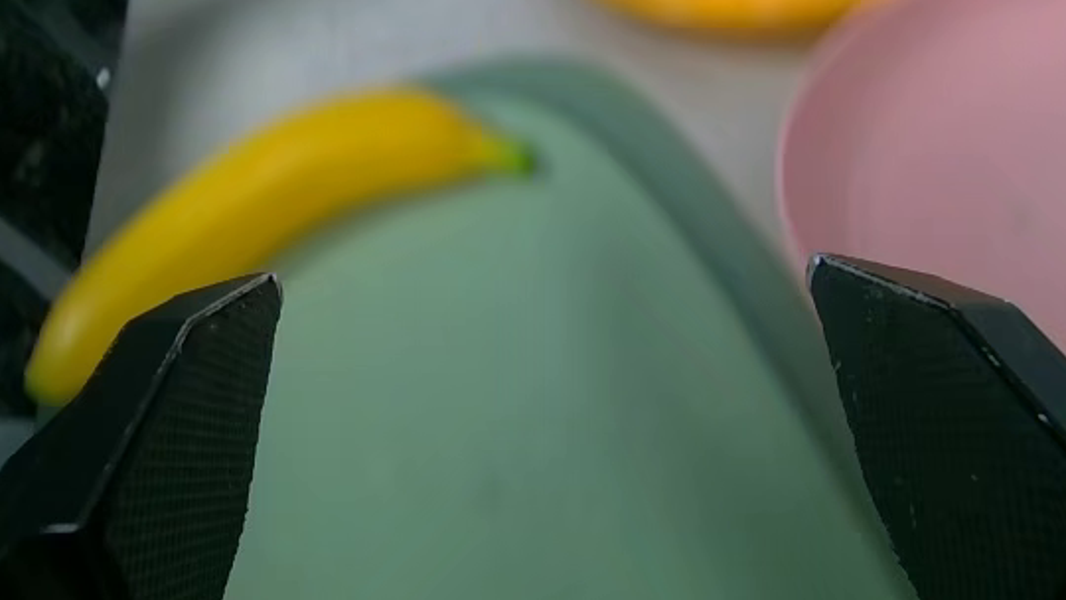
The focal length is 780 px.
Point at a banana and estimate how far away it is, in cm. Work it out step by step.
Pixel: (348, 154)
Edge pixels: (44, 326), (466, 114)
Apparent size = sqrt((466 - 44)^2 + (326 - 114)^2) = 472 px
Real size: about 14.0 cm
Depth = focal length * real size / apparent size = 780 * 14.0 / 472 = 23.1 cm
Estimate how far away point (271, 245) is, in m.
0.240
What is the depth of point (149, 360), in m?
0.069
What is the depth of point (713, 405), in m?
0.173
